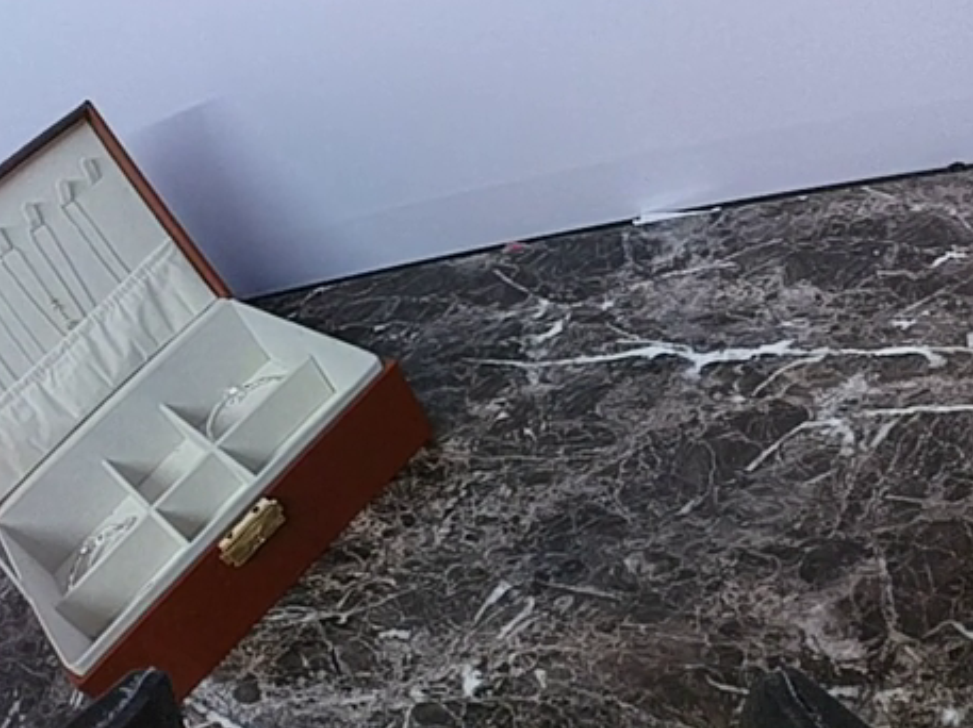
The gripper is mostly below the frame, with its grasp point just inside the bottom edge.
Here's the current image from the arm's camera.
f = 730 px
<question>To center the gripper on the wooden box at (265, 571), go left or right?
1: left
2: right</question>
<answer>1</answer>
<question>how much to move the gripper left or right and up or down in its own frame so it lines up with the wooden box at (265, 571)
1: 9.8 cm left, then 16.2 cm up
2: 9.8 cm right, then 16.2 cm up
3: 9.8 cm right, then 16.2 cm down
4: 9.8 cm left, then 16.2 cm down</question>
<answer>4</answer>
